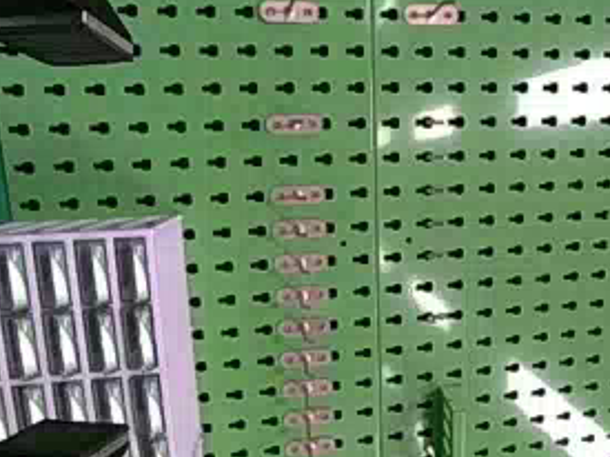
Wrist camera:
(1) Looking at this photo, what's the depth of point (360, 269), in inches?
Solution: around 28.2 inches
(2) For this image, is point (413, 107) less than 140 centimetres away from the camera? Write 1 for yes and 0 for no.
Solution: 1
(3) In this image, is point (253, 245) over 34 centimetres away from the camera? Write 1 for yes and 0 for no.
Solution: 1
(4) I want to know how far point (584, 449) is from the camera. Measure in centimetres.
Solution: around 77.5 centimetres
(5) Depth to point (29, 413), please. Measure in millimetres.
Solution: around 572 millimetres
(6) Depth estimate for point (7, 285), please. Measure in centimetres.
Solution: around 55.5 centimetres
